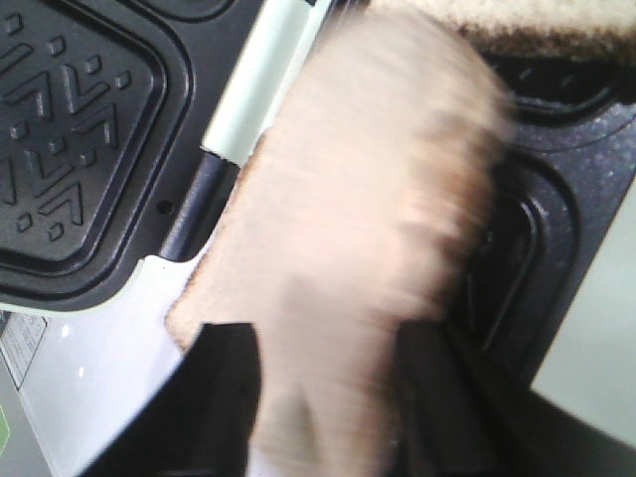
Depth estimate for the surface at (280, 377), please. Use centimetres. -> I'd estimate 14.0 centimetres.
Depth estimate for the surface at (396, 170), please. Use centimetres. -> I'd estimate 13.5 centimetres.
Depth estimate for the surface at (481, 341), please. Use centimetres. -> I'd estimate 13.5 centimetres.
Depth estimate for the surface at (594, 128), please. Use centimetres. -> I'd estimate 12.9 centimetres.
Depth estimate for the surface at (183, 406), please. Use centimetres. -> I'd estimate 9.0 centimetres.
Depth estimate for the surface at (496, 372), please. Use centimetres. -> I'd estimate 8.9 centimetres.
